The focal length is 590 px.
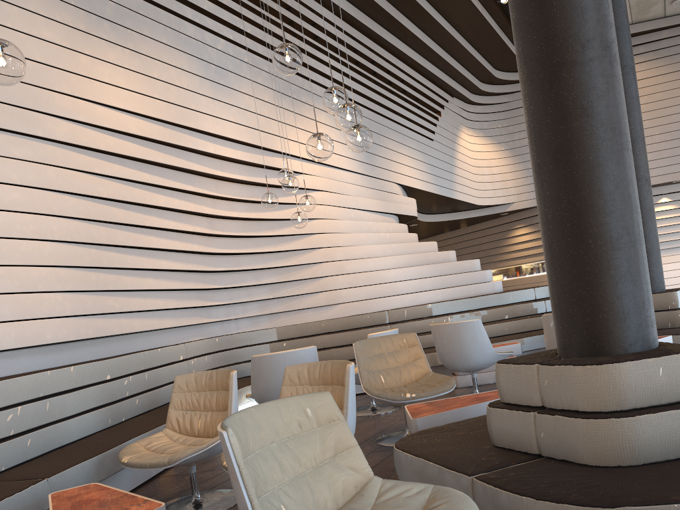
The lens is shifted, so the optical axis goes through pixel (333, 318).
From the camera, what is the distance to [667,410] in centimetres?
201

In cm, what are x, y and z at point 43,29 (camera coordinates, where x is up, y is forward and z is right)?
(207, 419, -207)

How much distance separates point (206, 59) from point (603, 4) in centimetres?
438

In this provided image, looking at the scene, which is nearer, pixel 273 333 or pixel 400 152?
pixel 273 333

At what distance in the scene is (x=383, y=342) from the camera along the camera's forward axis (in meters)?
4.67

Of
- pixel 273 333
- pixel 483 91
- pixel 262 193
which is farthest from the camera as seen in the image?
pixel 483 91

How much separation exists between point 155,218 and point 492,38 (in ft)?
29.4

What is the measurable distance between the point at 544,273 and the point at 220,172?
1132cm

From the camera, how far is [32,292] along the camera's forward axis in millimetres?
4021

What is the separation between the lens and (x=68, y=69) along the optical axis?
4335 millimetres

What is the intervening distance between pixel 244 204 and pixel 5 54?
4306mm

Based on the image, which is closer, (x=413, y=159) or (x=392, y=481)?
(x=392, y=481)

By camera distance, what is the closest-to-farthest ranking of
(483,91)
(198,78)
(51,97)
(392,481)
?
1. (392,481)
2. (51,97)
3. (198,78)
4. (483,91)

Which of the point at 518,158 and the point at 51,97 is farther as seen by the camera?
the point at 518,158

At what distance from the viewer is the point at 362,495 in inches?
78.3

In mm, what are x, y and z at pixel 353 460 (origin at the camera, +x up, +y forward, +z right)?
(-492, 2026, 71)

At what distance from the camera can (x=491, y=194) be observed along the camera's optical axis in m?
13.8

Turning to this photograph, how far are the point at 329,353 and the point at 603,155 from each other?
5.14 m

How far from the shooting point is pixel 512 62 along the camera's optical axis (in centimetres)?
1282

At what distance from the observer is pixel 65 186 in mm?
4256

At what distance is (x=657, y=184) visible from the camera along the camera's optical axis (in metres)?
13.1

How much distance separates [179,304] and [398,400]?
9.00 ft

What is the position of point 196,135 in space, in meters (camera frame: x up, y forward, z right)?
(1.73, 5.53, -1.29)
